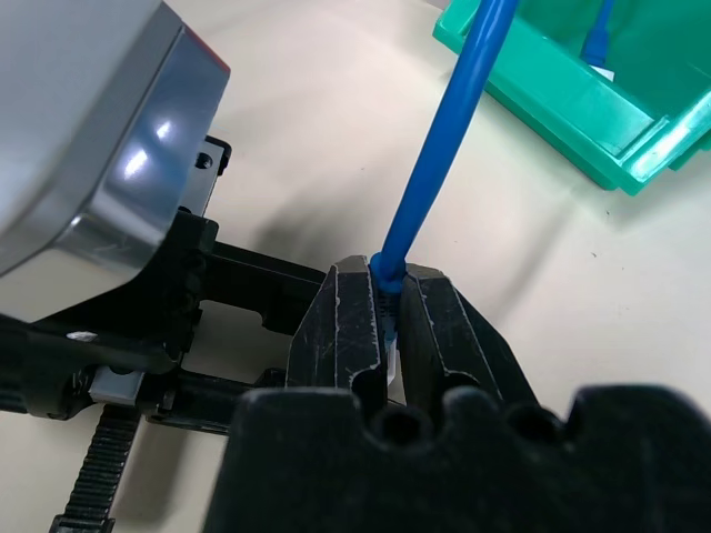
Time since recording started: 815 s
the spot at pixel (416, 500) further from lens than the spot at pixel (471, 271)
Return JSON.

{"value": false}

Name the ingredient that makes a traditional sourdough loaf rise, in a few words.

A sourdough starter

I want to know how far the bin at (578, 90) is from the camera. Report lengths in cm. Return JSON.

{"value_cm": 17.9}

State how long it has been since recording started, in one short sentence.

It has been 815 s since recording started.

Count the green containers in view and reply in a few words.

Just one

From the camera, how far is the spot at pixel (430, 192)? Report lengths in cm. Return JSON.

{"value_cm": 9.1}

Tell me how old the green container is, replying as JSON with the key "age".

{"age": "can't tell from the photo"}

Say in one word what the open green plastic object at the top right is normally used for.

Storage

